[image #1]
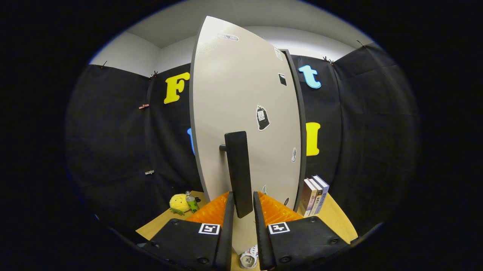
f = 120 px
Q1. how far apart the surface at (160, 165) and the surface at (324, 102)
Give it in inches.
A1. 59.1 inches

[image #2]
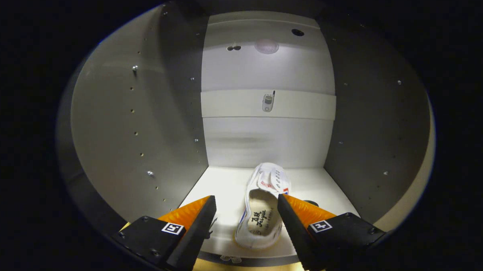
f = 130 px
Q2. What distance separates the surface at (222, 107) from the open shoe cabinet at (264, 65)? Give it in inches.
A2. 6.1 inches

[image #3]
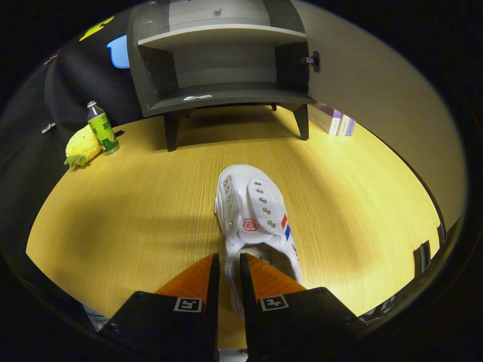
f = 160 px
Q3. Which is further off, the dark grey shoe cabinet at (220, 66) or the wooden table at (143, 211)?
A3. The dark grey shoe cabinet

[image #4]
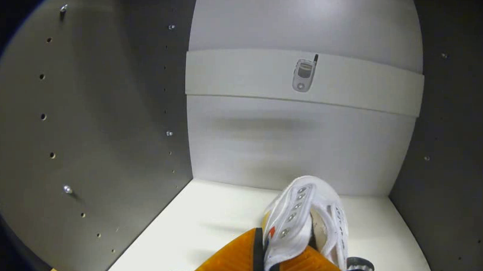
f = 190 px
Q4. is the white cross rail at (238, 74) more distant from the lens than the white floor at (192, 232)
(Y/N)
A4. Y

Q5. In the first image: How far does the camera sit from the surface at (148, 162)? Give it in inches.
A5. 31.6 inches

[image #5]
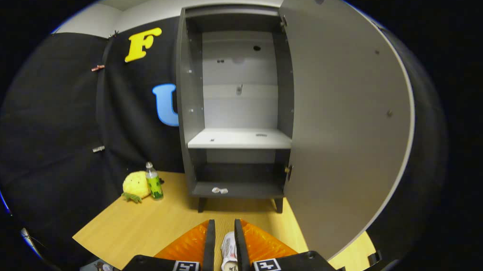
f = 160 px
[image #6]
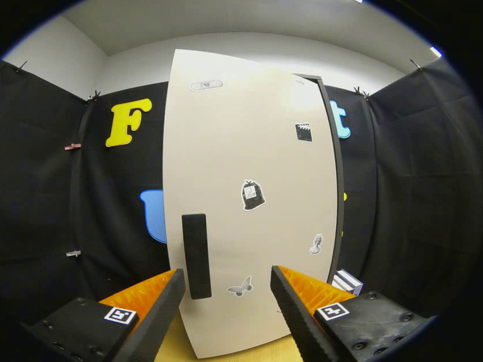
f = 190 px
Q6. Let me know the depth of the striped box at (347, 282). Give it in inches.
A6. 18.9 inches

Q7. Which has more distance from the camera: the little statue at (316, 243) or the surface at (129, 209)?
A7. The surface at (129, 209)

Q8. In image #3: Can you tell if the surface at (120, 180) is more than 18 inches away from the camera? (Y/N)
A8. N

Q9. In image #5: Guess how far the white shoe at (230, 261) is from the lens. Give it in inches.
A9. 10.8 inches

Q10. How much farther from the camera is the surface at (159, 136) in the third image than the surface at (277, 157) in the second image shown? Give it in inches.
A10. 3.3 inches

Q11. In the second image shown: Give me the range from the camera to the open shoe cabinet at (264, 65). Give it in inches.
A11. 10.4 inches

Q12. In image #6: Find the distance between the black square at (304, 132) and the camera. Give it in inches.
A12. 13.0 inches

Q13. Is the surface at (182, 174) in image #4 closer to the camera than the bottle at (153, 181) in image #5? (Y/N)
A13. Y

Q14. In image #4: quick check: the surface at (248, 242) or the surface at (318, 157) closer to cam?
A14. The surface at (248, 242)

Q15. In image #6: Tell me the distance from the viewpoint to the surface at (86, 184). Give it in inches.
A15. 28.0 inches

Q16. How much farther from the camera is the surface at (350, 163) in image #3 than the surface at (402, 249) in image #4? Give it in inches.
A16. 7.6 inches

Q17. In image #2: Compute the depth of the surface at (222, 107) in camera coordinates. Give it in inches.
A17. 12.3 inches

